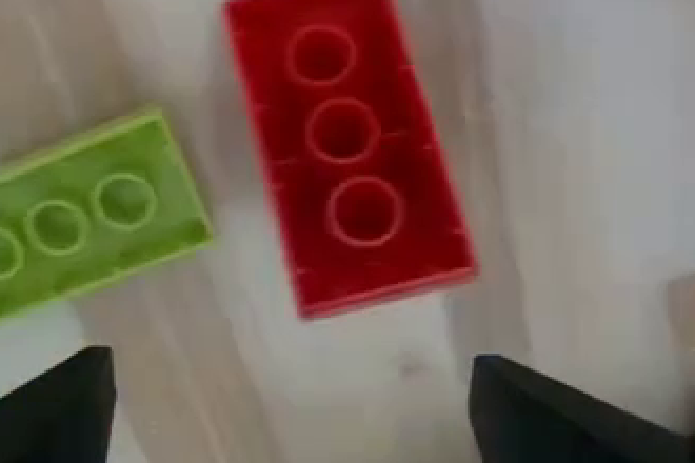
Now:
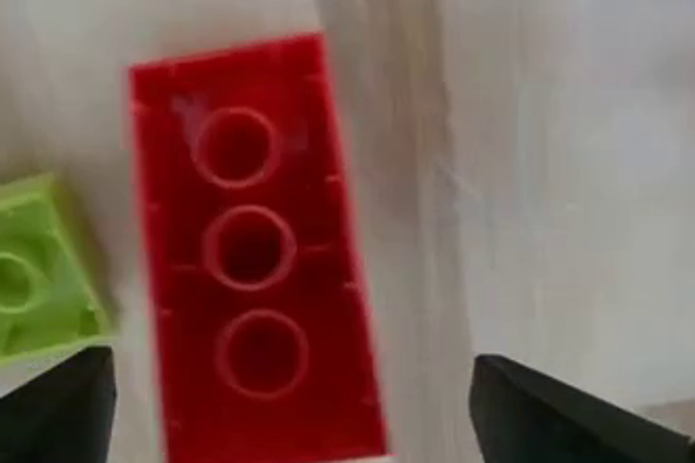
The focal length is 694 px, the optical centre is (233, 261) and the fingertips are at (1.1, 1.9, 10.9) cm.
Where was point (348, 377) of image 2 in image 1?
[437, 218]
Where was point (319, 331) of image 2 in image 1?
[407, 189]
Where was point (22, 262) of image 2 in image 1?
[138, 180]
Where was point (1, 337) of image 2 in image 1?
[118, 255]
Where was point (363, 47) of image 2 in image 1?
out of view
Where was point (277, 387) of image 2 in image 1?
[380, 235]
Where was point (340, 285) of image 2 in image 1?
[420, 148]
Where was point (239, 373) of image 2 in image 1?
[347, 228]
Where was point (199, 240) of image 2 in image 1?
[301, 129]
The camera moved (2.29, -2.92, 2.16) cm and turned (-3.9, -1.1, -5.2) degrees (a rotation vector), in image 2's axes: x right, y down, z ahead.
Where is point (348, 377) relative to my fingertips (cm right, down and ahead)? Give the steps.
Match in image 1: (437, 218)
Lens distortion: small
Corrected for the turn = (437, 218) rotated by (3.9, 1.1, 5.2) degrees = (458, 190)
Disparity in y = 190 − 377 = -187 px
Pixels from centre = 190 − 261 = -71 px
Depth = (focal length × move down − pixels from centre × move ahead) / disparity = (694 × (-2.92) − (-71) × 2.16) / (-187) = (-2026.48 − (-153.36)) / (-187) = -1873.12 / (-187) = 10.0 cm
Right of the camera = (x − centre x) × depth / focal length = (348 − 233) × 10.0 / 694 = 1.7 cm
Down from the camera = (y − centre y) × depth / focal length = (377 − 261) × 10.0 / 694 = 1.7 cm
From the fingertips = (right, down, depth) − fingertips = (1.7, 1.7, 10.0) − (1.1, 1.9, 10.9) = (0.6, -0.2, -0.9) cm
Is that point where the fingertips would close? yes
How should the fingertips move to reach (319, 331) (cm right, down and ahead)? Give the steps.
Match in image 1: (407, 189)
Lens distortion: small
Corrected for the turn = (407, 189) rotated by (3.9, 1.1, 5.2) degrees = (431, 157)
Disparity in y = 157 − 331 = -174 px
Pixels from centre = 157 − 261 = -104 px
Depth = (focal length × move down − pixels from centre × move ahead) / disparity = (694 × (-2.92) − (-104) × 2.16) / (-174) = (-2026.48 − (-224.64)) / (-174) = -1801.84 / (-174) = 10.4 cm
Right of the camera = (x − centre x) × depth / focal length = (319 − 233) × 10.4 / 694 = 1.3 cm
Down from the camera = (y − centre y) × depth / focal length = (331 − 261) × 10.4 / 694 = 1.0 cm
From the fingertips = (right, down, depth) − fingertips = (1.3, 1.0, 10.4) − (1.1, 1.9, 10.9) = (0.2, -0.9, -0.5) cm
Is that point where the fingertips would close? yes
